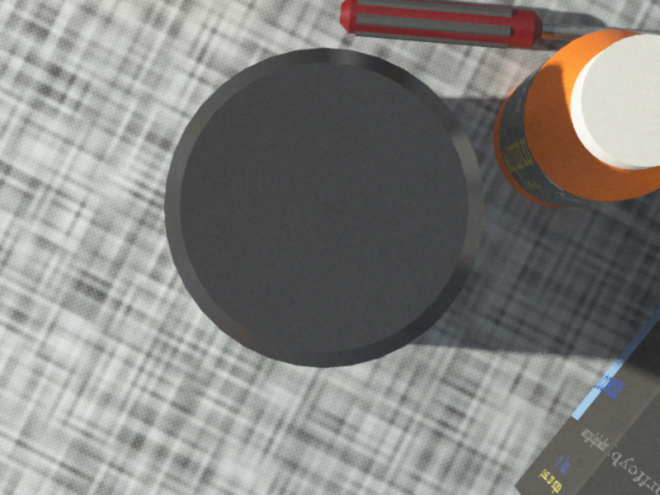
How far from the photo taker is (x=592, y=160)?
12.85 inches

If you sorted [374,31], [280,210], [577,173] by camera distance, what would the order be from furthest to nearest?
[374,31]
[577,173]
[280,210]

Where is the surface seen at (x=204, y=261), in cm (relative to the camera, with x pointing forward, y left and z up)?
(31.0, 2.9, -0.3)

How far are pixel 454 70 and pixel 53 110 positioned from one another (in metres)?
0.125

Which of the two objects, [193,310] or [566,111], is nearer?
[566,111]

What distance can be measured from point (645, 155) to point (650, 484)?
9.8cm

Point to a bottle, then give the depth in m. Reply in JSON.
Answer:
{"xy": [585, 123], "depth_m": 0.308}

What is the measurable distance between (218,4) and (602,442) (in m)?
0.175

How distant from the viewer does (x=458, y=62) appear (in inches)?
16.54

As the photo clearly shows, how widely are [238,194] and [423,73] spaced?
0.128 metres

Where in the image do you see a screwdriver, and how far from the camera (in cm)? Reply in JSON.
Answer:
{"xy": [456, 23], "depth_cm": 40.7}

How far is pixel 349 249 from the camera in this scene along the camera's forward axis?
1.017ft

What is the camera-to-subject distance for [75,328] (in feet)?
1.379

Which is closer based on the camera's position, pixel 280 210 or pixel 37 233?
pixel 280 210

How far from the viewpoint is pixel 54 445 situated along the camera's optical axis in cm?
42.0

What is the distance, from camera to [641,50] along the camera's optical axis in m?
0.308

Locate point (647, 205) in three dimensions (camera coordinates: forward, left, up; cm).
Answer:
(42.0, -9.8, 1.3)

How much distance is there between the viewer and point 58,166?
420 mm

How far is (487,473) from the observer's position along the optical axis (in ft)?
1.379
